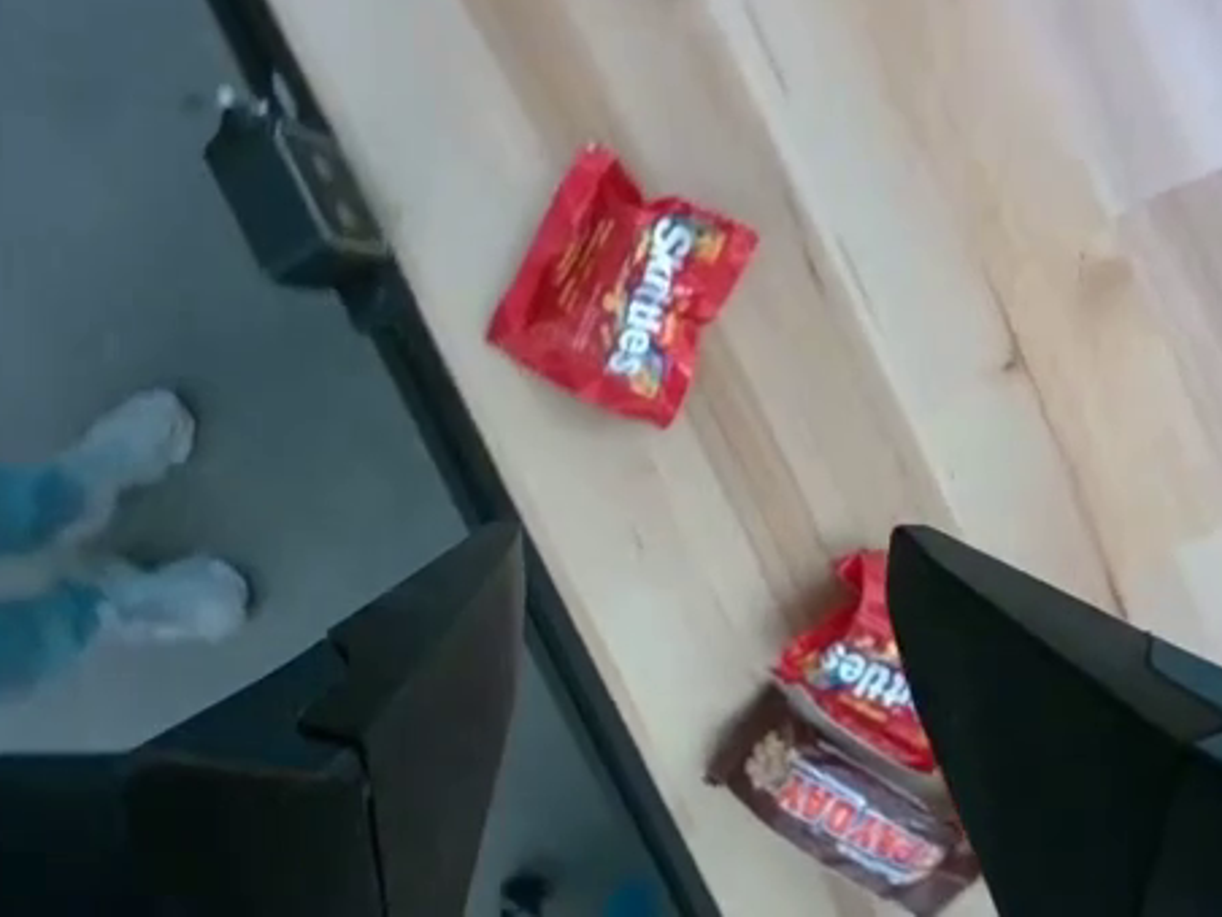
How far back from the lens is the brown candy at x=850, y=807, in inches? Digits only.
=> 11.8
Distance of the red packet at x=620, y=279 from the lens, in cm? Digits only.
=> 29.7
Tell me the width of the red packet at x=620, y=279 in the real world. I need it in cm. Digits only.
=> 6.9
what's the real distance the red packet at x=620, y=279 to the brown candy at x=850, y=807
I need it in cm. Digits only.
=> 19.6
